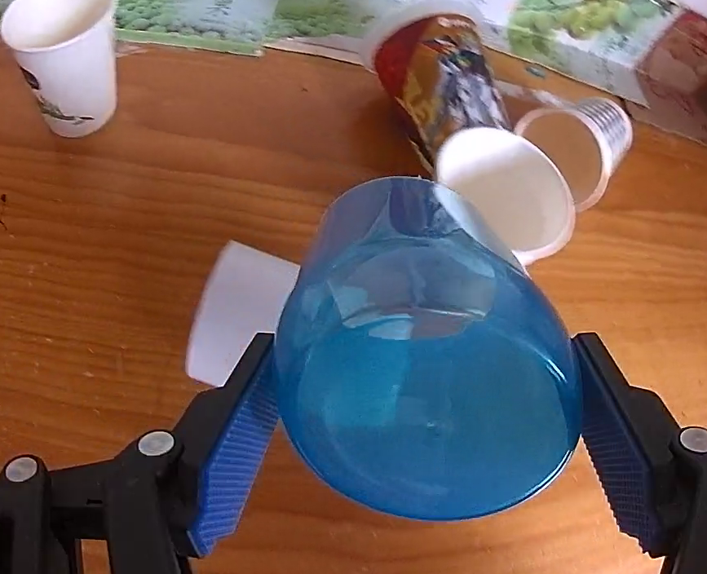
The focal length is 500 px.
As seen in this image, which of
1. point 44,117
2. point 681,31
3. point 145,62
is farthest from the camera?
point 681,31

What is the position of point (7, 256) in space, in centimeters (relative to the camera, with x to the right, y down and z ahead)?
(-20.2, -0.9, 24.1)

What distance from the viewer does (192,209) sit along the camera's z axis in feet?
0.917

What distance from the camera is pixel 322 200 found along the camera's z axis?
300 mm

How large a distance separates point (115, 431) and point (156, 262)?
94 mm

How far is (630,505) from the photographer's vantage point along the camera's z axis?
0.071 meters

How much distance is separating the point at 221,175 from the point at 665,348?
32.2 cm

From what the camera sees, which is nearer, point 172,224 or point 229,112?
point 172,224

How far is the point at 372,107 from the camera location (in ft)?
1.111

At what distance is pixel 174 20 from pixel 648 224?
1.358 ft

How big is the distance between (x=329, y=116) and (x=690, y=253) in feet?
1.029

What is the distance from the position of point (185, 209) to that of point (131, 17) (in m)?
0.188

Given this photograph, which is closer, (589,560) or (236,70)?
(589,560)

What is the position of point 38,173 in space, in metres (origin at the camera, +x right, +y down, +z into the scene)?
(-0.200, -0.062, 0.264)

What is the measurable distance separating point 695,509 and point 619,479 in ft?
0.076

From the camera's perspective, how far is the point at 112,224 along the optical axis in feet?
0.868

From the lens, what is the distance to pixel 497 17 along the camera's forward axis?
15.90 inches

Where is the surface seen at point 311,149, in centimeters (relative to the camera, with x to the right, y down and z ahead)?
(-2.8, -8.7, 31.3)

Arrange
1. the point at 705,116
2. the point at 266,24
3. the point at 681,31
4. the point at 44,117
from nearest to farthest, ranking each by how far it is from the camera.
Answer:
the point at 44,117 → the point at 266,24 → the point at 681,31 → the point at 705,116

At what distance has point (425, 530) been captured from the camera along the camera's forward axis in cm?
23.5

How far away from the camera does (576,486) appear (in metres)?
0.257

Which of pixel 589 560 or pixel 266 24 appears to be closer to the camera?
pixel 589 560

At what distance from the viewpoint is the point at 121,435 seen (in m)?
0.224
